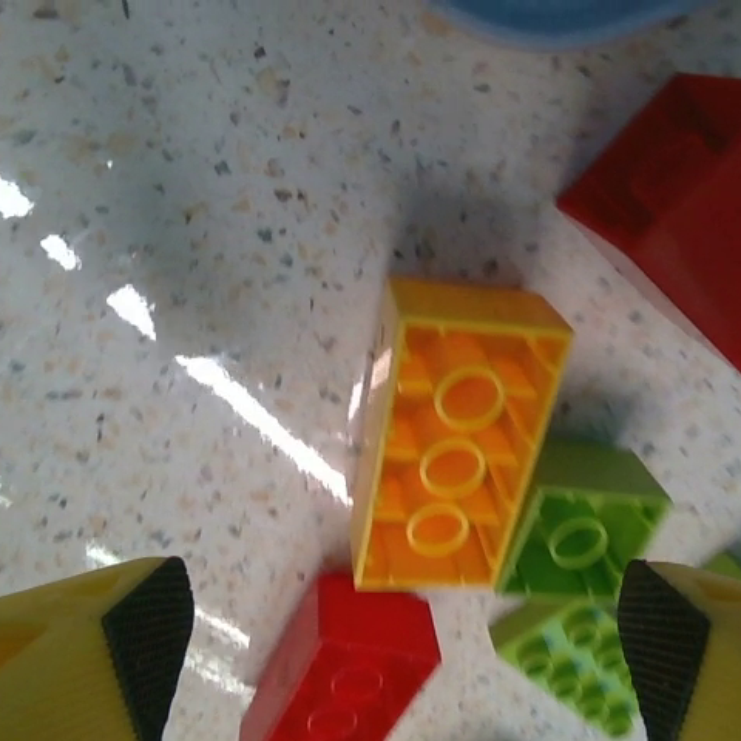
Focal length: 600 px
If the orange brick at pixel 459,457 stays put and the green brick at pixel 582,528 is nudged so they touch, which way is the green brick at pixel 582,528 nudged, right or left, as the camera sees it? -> left
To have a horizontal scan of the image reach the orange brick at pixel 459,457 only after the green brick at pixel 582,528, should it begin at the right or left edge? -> right
